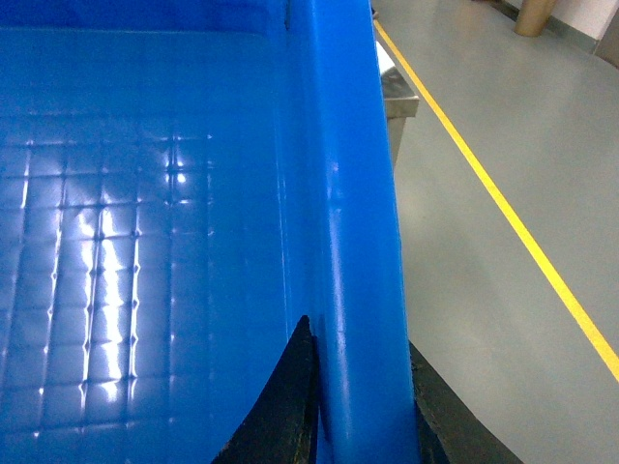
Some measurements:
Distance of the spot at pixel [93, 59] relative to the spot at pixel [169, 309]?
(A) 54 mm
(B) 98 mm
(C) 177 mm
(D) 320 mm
(C) 177 mm
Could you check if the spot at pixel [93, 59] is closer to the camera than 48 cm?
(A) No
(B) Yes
(B) Yes
